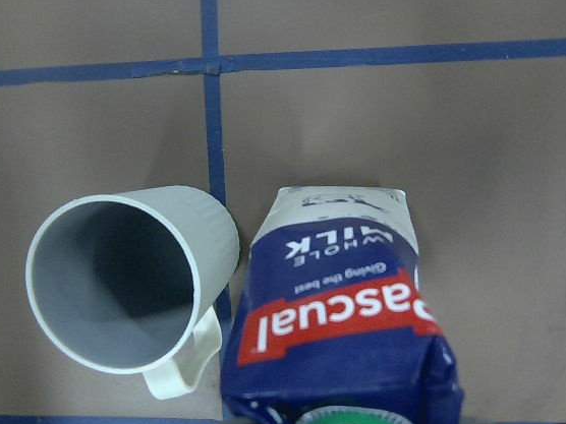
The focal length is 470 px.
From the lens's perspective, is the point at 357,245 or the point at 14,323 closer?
the point at 357,245

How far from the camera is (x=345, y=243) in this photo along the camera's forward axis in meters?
0.172

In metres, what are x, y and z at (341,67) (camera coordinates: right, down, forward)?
(0.034, -0.085, 0.279)

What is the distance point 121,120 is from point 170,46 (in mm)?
55

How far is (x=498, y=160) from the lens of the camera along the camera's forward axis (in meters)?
0.276

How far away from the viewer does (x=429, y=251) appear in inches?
11.35

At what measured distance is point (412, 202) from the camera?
0.285 metres

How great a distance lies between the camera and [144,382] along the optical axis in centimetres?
32.4

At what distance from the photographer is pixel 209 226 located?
24.6cm

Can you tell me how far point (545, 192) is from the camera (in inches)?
10.84

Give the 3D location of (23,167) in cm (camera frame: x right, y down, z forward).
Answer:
(-16.7, -2.9, 31.1)

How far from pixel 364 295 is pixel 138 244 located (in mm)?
192

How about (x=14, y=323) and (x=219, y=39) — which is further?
(x=14, y=323)

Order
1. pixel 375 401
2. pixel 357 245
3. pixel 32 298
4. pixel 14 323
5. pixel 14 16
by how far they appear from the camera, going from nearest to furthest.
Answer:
pixel 375 401, pixel 357 245, pixel 32 298, pixel 14 16, pixel 14 323

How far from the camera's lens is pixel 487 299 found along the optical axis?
0.947ft

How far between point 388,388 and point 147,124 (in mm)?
234

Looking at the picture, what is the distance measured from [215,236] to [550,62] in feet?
0.694

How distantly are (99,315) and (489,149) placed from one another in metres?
0.236

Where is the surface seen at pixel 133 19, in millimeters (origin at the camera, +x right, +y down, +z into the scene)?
(-89, -115, 289)

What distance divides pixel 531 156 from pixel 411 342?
198mm

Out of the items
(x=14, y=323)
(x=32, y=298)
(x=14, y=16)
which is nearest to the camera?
(x=32, y=298)

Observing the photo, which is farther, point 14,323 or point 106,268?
point 14,323

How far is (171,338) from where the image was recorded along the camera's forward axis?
234mm
